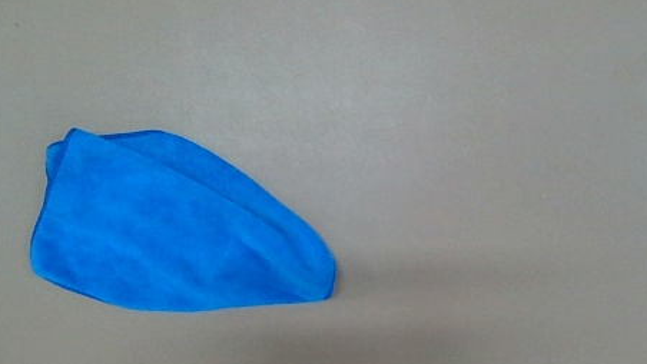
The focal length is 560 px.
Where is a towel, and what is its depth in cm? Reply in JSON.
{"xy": [151, 225], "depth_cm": 54.8}
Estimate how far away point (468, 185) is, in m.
0.567
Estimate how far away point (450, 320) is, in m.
0.582
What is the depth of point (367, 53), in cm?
54.9
